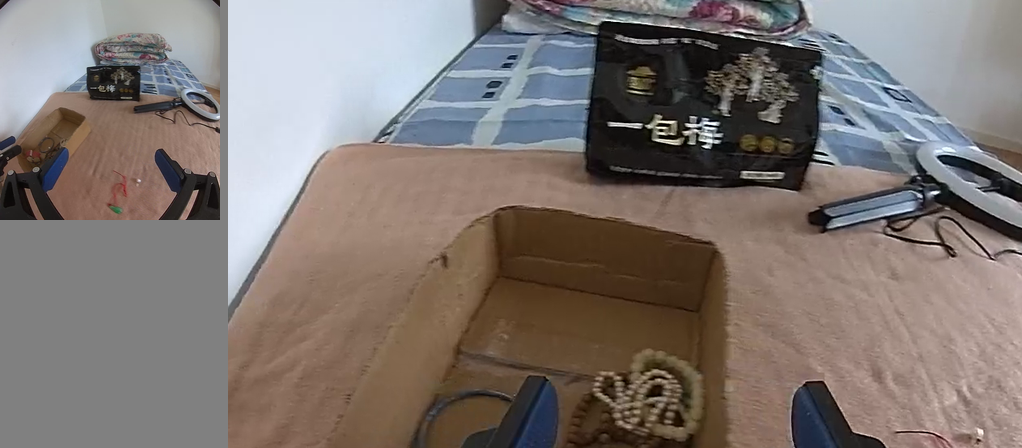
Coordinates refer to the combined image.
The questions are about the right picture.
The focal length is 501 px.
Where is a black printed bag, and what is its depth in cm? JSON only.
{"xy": [702, 114], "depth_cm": 47.4}
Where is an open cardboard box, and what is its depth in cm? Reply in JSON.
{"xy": [702, 284], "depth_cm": 34.4}
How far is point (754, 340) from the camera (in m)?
0.35
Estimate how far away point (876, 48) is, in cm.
154.8
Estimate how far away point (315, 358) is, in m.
0.27
